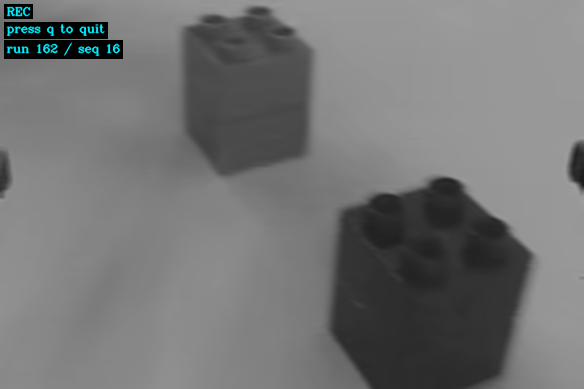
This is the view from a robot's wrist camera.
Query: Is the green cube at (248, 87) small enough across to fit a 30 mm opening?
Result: No.
